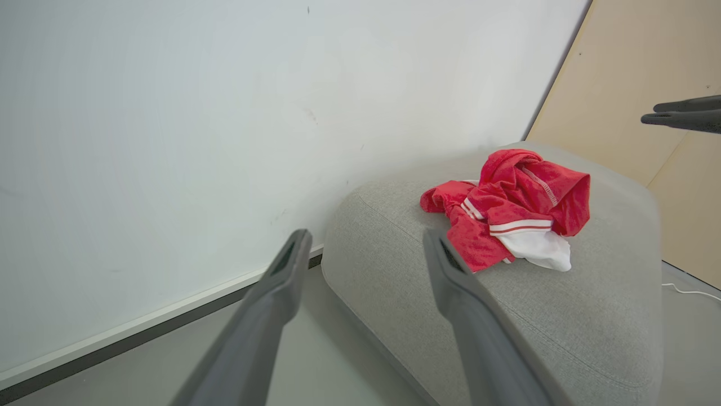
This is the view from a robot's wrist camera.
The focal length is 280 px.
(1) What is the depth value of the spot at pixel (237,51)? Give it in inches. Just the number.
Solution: 15.5
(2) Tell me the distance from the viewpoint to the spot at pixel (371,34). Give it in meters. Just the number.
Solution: 0.529
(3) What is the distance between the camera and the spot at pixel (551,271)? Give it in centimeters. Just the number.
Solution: 39.4
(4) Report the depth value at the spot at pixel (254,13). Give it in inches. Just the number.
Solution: 15.1
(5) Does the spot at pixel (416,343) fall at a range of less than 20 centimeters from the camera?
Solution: no
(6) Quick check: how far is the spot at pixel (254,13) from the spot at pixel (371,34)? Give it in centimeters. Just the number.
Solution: 23.6
